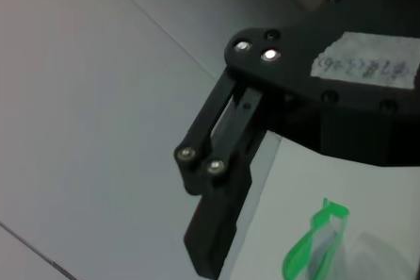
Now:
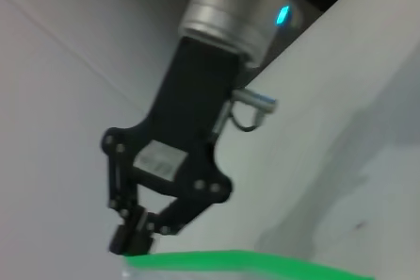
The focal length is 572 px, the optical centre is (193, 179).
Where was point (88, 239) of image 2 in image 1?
[180, 221]
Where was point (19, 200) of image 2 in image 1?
[116, 176]
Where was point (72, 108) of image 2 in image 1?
[165, 89]
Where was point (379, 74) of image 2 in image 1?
out of view
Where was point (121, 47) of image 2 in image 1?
[213, 30]
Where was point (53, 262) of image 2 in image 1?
[147, 240]
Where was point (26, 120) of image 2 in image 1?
[123, 97]
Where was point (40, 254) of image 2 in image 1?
[135, 231]
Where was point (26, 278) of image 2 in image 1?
[123, 254]
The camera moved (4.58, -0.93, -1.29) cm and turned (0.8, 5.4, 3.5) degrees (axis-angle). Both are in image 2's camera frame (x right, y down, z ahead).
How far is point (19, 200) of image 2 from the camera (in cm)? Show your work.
Same point in image 1: (116, 176)
Lens distortion: small
With the camera's turn undone = (116, 176) rotated by (-0.8, -5.4, -3.5) degrees = (60, 190)
Parallax in x = 60 - 19 = 41 px
Pixels from centre = 60 - 193 = -133 px
Depth = (focal length × move right - pixels from centre × move ahead) / parallax = (572 × 4.58 - (-133) × (-1.29)) / 41 = (2619.76 - 171.57) / 41 = 2448.19 / 41 = 59.7 cm
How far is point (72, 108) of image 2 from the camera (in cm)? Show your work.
Same point in image 1: (165, 89)
Lens distortion: small
With the camera's turn undone = (165, 89) rotated by (-0.8, -5.4, -3.5) degrees = (105, 100)
Parallax in x = 105 - 72 = 33 px
Pixels from centre = 105 - 193 = -88 px
Depth = (focal length × move right - pixels from centre × move ahead) / parallax = (572 × 4.58 - (-88) × (-1.29)) / 33 = (2619.76 - 113.52) / 33 = 2506.24 / 33 = 75.9 cm
